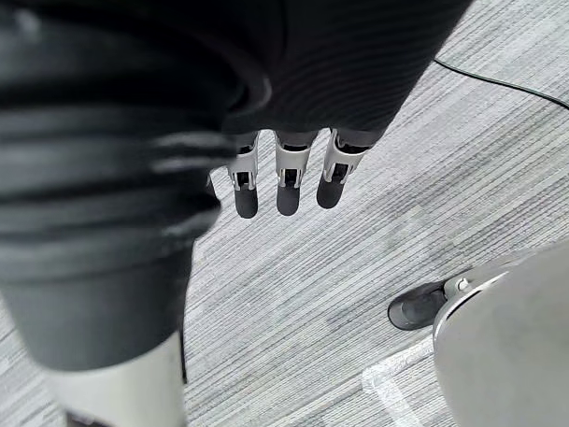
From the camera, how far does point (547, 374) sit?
0.482ft

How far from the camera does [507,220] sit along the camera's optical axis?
19.07 inches

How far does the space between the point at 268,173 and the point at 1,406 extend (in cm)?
108.7

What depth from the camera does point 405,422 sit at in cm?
48.5

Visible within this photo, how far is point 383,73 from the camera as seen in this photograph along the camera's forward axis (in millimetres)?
66

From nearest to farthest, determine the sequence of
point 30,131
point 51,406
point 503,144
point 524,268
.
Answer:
point 30,131 < point 524,268 < point 503,144 < point 51,406

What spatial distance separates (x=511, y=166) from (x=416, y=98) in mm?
202

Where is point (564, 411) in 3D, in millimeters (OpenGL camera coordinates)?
(138, -97, -134)

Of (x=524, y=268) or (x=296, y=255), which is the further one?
(x=296, y=255)

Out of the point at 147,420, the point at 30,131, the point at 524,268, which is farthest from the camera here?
the point at 524,268

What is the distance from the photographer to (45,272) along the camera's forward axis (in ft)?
0.150

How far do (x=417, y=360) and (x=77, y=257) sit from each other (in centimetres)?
57.9

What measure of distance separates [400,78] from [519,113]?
23.03 inches

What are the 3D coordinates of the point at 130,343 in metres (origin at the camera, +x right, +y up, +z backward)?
(-0.031, -0.026, -0.055)

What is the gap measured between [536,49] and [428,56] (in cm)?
64.0

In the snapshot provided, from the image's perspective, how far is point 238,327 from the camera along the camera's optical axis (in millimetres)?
611

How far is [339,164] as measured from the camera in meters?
0.144

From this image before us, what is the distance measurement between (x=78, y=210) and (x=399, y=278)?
0.549m

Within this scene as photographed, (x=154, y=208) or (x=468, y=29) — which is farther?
(x=468, y=29)

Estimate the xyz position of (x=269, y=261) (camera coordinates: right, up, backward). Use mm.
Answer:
(-33, -105, -609)

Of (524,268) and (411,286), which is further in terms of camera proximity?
(411,286)

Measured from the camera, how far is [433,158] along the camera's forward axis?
533mm

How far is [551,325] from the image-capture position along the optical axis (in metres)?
0.155
